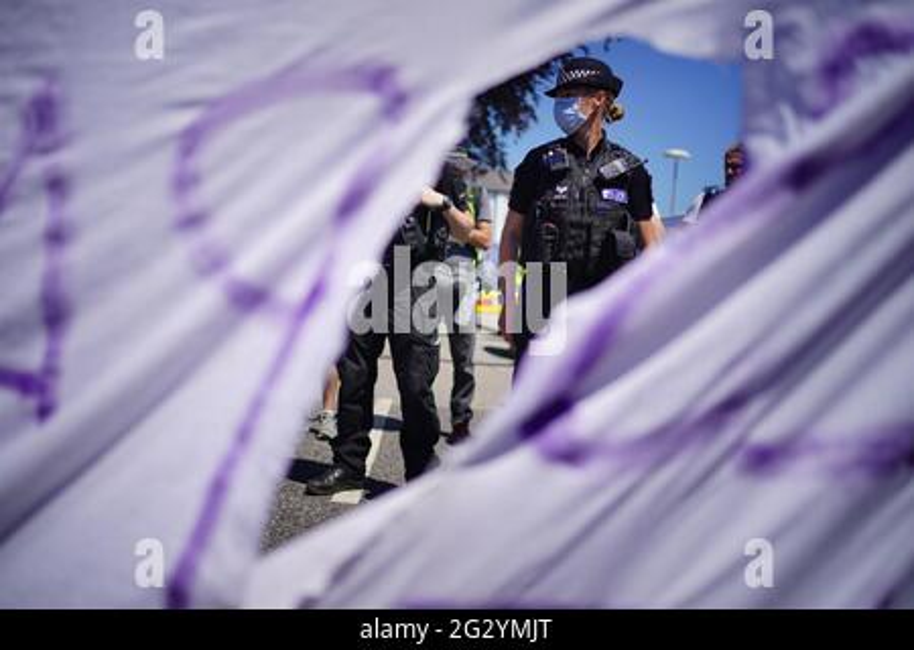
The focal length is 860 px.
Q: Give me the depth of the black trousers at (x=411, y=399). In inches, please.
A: 133.8 in
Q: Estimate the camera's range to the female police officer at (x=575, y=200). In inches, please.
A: 120.4 in
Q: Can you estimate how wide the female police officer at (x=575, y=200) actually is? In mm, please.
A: 515 mm
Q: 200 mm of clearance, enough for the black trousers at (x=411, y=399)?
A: Nope
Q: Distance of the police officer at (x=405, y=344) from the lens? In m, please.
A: 3.405 m
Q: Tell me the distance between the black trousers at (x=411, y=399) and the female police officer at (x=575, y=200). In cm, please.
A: 101.6 cm
